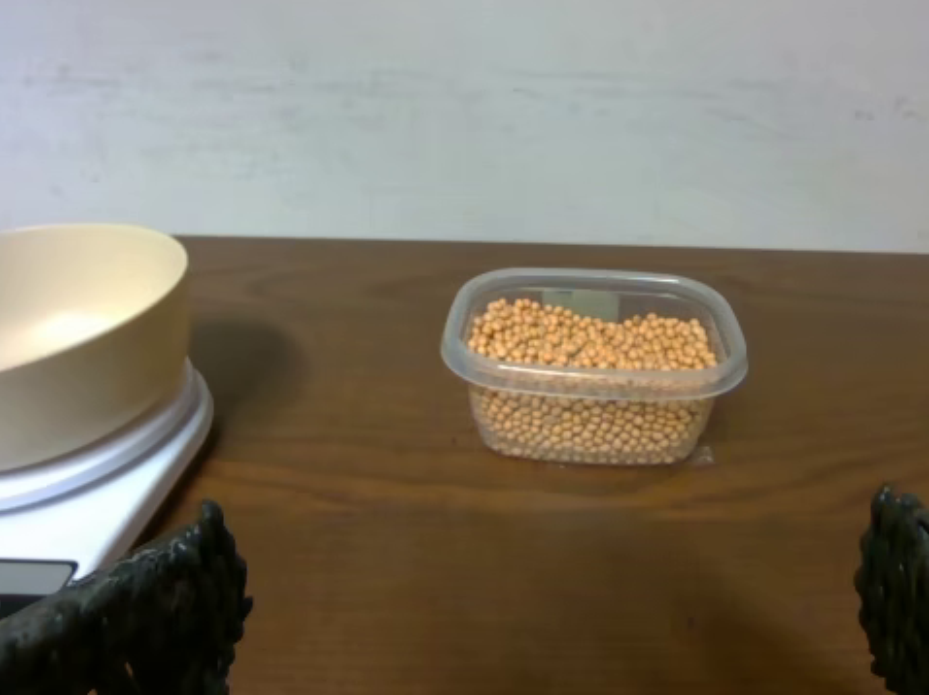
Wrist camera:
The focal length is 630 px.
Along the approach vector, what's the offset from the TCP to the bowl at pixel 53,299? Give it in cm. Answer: ~26.9 centimetres
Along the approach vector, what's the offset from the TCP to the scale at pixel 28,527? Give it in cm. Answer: ~14.8 centimetres
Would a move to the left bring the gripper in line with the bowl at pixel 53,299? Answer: Yes
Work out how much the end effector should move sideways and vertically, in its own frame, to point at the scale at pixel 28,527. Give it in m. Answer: Left 0.231 metres / down 0.122 metres
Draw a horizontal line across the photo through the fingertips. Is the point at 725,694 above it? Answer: No
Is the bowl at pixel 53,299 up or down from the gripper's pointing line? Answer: Down
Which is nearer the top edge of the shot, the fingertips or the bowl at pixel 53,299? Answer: The bowl at pixel 53,299
